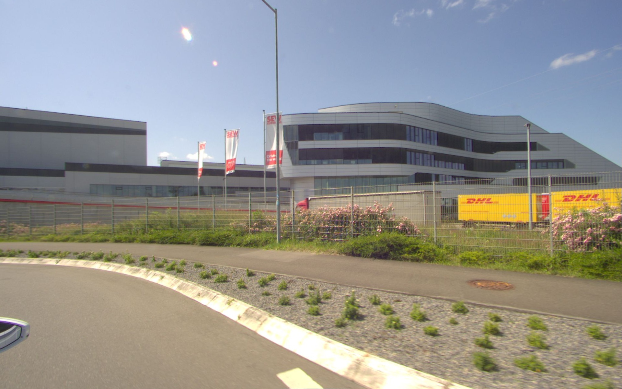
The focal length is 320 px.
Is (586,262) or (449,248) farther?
(449,248)

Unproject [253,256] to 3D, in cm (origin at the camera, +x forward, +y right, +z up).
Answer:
(943, -171, -161)

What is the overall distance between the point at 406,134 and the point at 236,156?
121 feet

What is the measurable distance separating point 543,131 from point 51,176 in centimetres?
11940

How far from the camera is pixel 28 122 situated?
7986 centimetres

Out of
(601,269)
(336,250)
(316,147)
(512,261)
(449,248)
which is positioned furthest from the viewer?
(316,147)

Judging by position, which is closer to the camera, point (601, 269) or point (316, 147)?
point (601, 269)

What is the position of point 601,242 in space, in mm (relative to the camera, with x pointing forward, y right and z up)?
(6730, 6147, -860)

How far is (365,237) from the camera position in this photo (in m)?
9.71

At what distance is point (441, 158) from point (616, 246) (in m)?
60.1

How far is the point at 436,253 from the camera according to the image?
809 centimetres

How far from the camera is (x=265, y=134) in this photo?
2466cm

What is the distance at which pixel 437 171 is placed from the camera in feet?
202

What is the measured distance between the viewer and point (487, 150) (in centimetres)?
7247

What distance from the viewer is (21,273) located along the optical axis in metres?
8.24

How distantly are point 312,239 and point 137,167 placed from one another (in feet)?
251

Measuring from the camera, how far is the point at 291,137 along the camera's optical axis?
55.5m

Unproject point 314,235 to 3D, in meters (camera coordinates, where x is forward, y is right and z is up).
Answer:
(10.99, 0.09, -1.15)

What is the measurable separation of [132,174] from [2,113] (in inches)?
1438

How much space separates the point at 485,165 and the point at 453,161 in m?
12.6

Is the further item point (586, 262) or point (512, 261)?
point (512, 261)

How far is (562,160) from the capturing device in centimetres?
7398

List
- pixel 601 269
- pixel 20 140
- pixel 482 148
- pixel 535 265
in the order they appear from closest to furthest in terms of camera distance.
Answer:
pixel 601 269 < pixel 535 265 < pixel 482 148 < pixel 20 140
